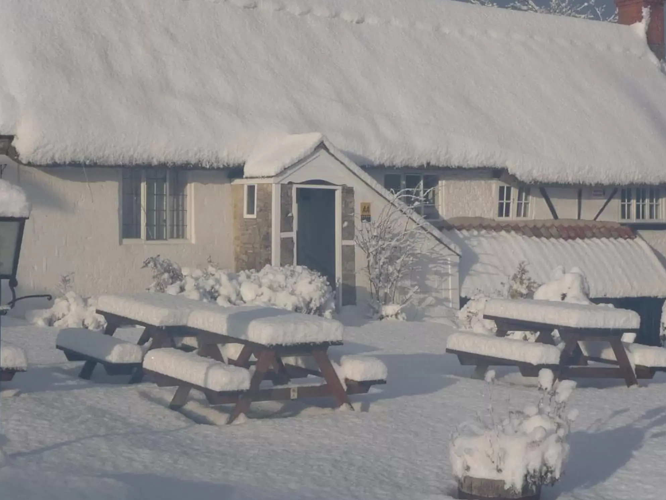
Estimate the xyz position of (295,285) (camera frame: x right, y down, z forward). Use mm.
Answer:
(-574, 540, 16887)

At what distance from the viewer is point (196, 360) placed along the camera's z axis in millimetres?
9736

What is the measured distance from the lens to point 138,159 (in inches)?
729

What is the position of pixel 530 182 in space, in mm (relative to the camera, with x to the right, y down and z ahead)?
(4116, -1409, 23329)

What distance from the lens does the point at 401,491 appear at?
7932 millimetres

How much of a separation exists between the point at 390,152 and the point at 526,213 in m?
4.12

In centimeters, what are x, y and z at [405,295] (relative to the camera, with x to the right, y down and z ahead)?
(131, 83, 2019)

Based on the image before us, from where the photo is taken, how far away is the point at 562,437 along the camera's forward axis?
7834mm

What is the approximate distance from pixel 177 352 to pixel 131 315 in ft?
4.80

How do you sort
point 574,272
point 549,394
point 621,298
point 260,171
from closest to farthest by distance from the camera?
point 549,394 → point 574,272 → point 260,171 → point 621,298

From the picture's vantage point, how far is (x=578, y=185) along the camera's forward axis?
24291mm

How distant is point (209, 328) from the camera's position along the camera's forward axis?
33.8ft

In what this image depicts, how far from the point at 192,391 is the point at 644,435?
173 inches

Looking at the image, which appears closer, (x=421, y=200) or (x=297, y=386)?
(x=297, y=386)

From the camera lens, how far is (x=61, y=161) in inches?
694

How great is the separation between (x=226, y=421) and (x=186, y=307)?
1.63 metres

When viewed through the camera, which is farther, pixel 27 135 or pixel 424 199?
pixel 424 199

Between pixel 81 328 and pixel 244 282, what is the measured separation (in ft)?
15.0

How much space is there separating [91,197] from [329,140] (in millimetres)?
4493

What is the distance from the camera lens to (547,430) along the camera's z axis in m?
7.75

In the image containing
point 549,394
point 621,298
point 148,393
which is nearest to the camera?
point 549,394

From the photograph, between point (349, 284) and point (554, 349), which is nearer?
point (554, 349)

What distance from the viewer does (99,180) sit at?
18.6 metres
